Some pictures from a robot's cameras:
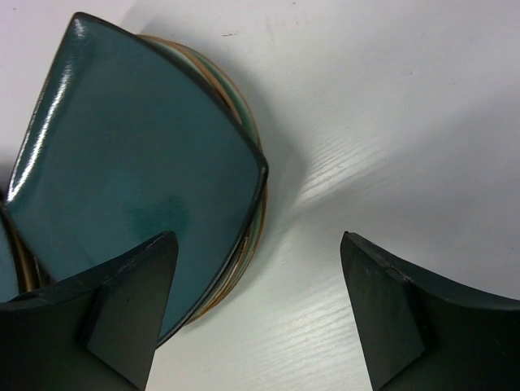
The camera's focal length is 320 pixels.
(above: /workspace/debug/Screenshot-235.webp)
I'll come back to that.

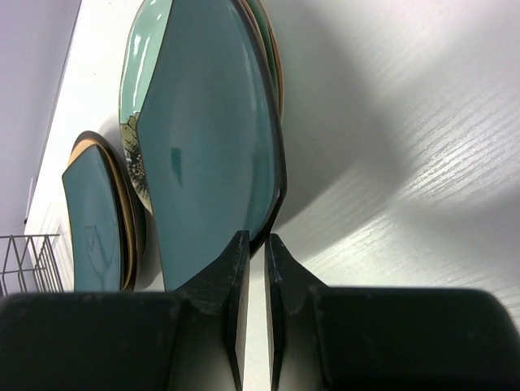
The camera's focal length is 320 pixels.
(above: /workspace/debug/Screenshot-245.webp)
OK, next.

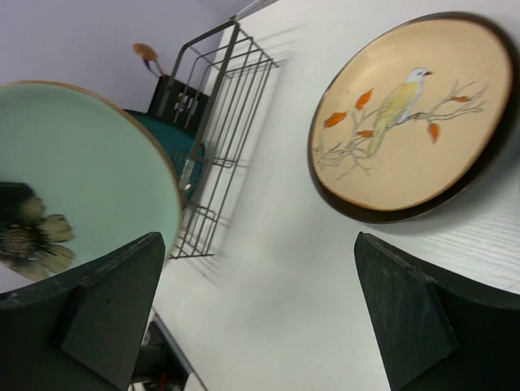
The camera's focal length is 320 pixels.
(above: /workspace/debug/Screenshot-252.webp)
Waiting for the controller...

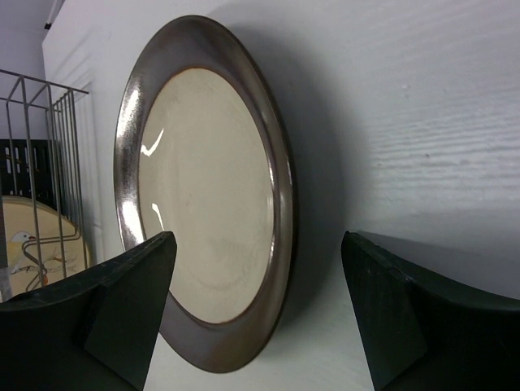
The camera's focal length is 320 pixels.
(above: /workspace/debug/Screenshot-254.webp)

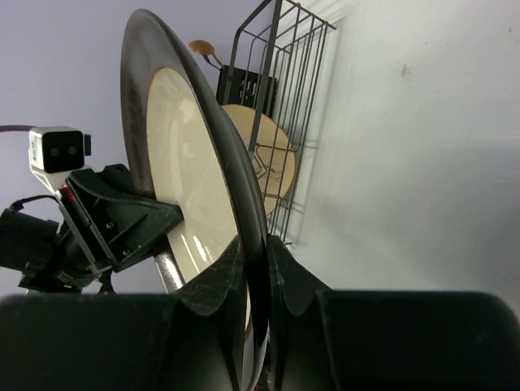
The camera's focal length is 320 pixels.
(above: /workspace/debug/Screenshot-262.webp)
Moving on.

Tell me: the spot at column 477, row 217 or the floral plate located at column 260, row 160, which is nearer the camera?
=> the spot at column 477, row 217
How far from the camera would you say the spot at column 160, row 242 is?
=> 11.4 inches
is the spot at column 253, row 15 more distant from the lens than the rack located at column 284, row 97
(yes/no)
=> no
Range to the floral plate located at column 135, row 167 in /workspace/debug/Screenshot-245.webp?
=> 12.1 inches
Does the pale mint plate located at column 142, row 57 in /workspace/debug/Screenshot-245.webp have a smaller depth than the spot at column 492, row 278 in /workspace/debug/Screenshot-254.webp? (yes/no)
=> no
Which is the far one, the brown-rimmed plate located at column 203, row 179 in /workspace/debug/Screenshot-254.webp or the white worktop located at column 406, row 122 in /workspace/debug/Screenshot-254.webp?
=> the brown-rimmed plate
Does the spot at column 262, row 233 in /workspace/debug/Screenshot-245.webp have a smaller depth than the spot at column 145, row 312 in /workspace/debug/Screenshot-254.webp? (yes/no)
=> no
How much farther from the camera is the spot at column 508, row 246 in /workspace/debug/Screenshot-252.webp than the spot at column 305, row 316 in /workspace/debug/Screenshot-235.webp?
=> 1.8 inches
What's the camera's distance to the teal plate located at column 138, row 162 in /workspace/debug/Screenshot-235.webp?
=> 8.0 inches
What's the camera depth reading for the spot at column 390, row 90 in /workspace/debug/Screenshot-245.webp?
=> 6.5 inches
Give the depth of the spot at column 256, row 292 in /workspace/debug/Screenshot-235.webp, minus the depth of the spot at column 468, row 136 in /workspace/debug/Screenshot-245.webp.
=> 2.7 inches
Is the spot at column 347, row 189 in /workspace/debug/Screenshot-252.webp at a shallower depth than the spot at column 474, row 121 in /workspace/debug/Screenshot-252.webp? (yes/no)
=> no
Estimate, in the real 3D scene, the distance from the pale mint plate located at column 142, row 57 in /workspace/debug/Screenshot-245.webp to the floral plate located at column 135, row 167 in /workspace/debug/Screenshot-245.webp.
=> 3.9 inches
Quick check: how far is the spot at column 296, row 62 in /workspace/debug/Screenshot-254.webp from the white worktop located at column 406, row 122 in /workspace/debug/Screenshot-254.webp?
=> 2.6 inches
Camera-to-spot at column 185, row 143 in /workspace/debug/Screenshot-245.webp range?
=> 9.3 inches
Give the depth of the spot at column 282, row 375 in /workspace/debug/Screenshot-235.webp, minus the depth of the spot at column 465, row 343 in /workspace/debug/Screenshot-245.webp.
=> 7.1 inches
